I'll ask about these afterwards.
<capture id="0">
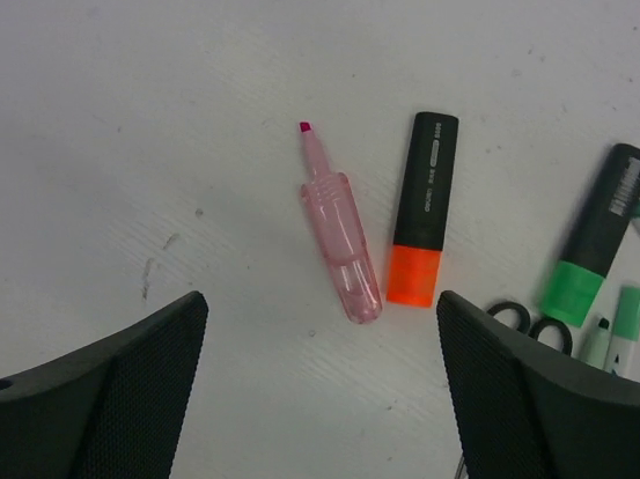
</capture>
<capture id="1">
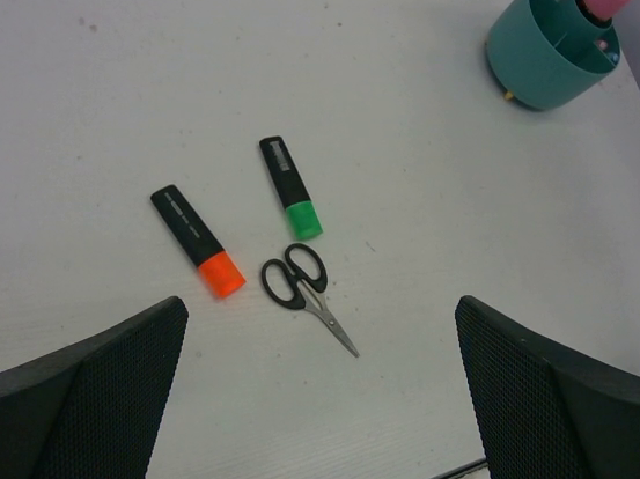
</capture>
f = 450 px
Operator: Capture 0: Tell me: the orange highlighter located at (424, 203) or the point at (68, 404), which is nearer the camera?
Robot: the point at (68, 404)
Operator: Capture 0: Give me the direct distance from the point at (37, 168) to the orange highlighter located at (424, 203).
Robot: around 21.1cm
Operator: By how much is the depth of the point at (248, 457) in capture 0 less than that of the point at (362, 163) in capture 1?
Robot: 21.0cm
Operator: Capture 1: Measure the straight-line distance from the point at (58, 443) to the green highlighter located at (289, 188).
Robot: around 34.6cm
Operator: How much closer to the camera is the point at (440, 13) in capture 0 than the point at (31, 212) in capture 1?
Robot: 10.7cm
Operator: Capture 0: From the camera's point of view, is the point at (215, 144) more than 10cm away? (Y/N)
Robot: Y
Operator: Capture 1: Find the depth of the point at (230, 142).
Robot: around 43.0cm
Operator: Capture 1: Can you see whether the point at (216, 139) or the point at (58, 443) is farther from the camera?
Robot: the point at (216, 139)
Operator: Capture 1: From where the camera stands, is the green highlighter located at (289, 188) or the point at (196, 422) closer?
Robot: the point at (196, 422)
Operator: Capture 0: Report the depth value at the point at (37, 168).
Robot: around 25.2cm
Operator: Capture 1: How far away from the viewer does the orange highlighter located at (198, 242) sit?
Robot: around 37.3cm
